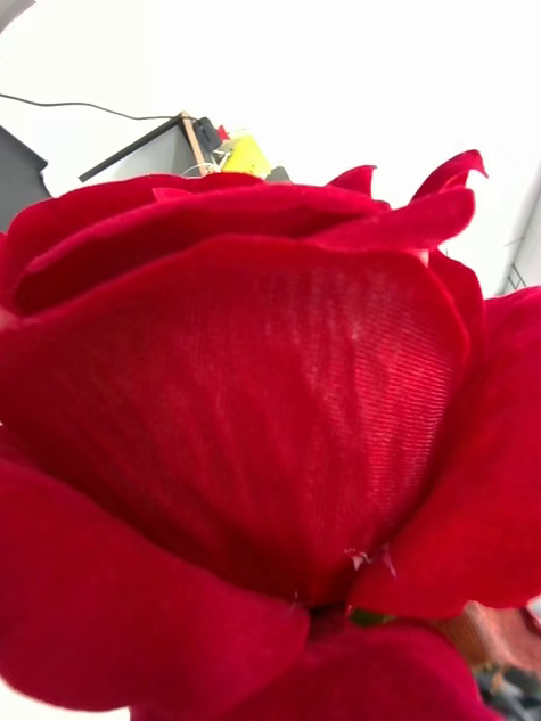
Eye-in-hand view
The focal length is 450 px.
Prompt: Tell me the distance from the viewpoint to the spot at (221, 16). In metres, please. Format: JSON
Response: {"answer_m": 1.68}

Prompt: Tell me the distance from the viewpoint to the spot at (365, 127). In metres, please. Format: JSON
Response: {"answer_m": 2.39}

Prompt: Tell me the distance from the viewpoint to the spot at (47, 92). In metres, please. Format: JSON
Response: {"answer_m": 1.76}

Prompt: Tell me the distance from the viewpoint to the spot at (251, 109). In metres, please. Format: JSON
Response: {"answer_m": 2.11}

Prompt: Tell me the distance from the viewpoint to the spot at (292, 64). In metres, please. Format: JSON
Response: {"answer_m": 1.94}

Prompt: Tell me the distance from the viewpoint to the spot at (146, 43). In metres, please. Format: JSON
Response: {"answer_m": 1.69}

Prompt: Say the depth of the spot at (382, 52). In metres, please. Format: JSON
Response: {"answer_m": 2.01}

